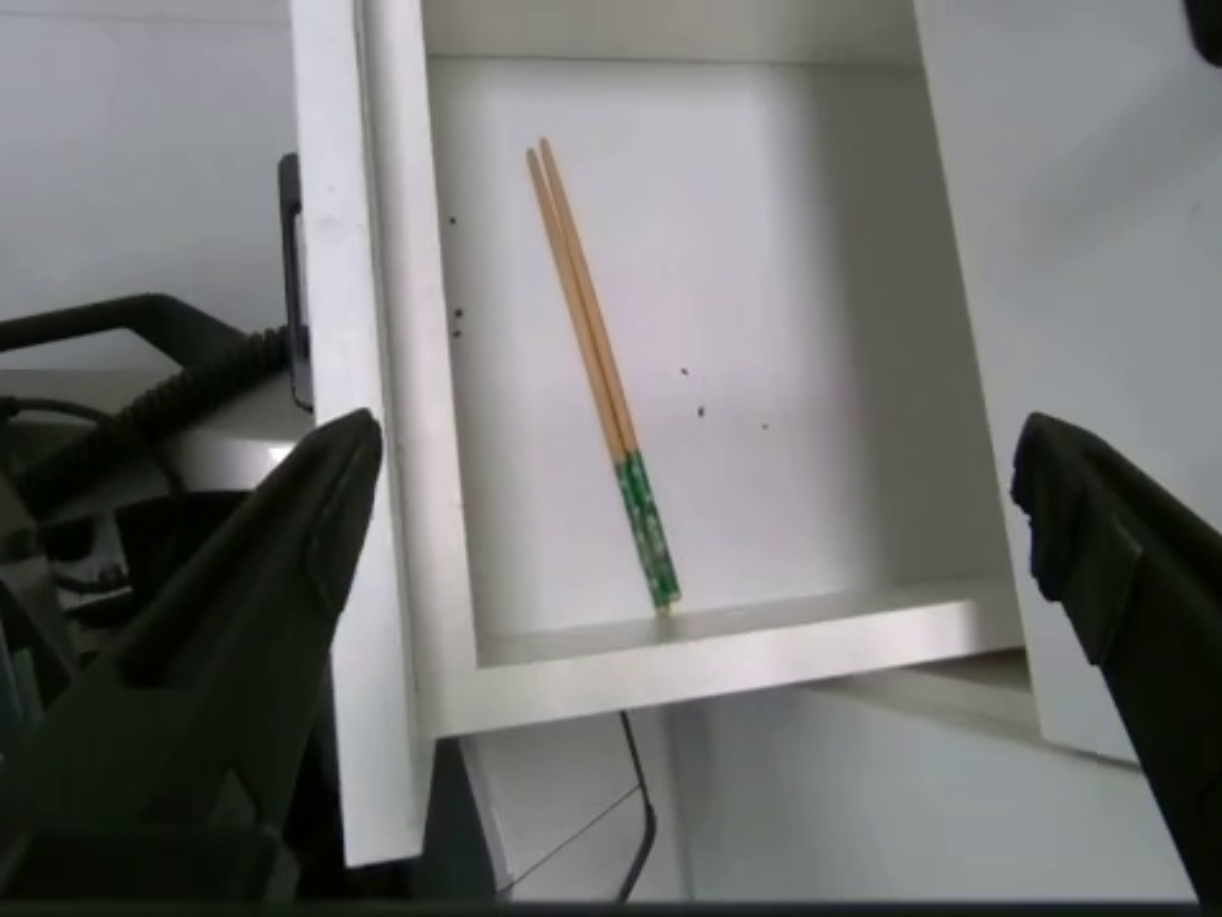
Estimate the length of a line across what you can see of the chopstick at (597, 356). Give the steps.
Actual size ≈ 22.7 cm
Opposite edges: (542, 160), (668, 606)
Apparent size = √((668 − 542)² + (606 − 160)²) = 463 px
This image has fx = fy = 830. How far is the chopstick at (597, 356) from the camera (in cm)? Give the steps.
Depth = focal length × actual size ÷ apparent size = 830 × 22.7 ÷ 463 = 40.7 cm
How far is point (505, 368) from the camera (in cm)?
39.4
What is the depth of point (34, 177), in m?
0.724
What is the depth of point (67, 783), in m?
0.064
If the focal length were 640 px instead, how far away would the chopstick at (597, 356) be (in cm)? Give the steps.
Depth = focal length × actual size ÷ apparent size = 640 × 22.7 ÷ 463 = 31.4 cm
